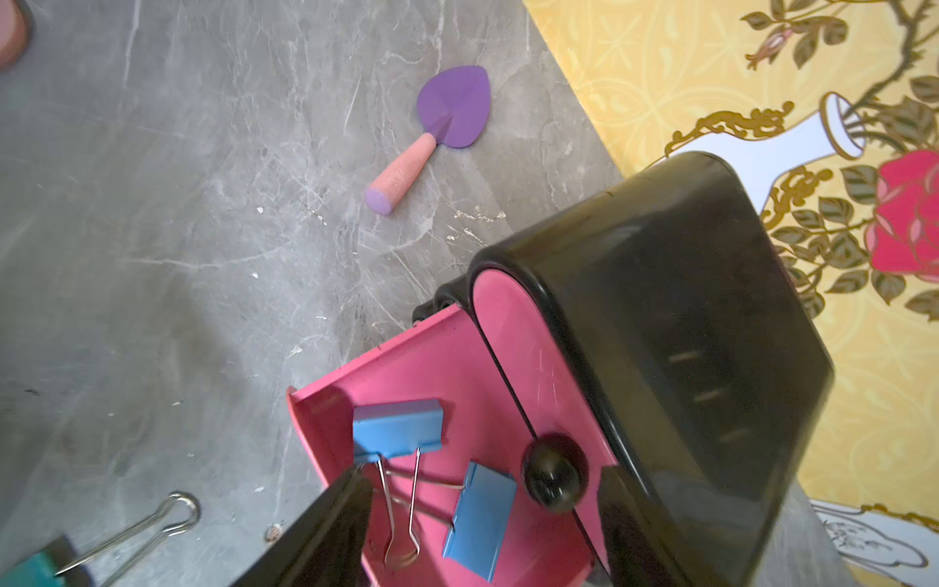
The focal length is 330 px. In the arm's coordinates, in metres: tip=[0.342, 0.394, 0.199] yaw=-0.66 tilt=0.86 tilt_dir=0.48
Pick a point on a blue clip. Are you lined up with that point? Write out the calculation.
Blue clip: at (392, 429)
Going straight down, the gripper lands at: (396, 442)
Gap right in the image: about -0.003 m
Gap up in the image: about 0.008 m
Image right, in the arm's axes = (cos(yaw), sin(yaw)) = (cos(-0.66), sin(-0.66)) = (0.790, -0.613)
Image up, in the arm's axes = (-sin(yaw), cos(yaw)) = (0.613, 0.790)
Move = gap right * image right + gap up * image up = -0.003 * (0.790, -0.613) + 0.008 * (0.613, 0.790) = (0.003, 0.008) m
Goal = tip + move = (0.342, 0.394) + (0.003, 0.008) = (0.345, 0.402) m
Distance to move = sqrt(0.003^2 + 0.008^2) = 0.009 m
Lined up (within 0.02 m)? 0.009 < 0.02, so yes
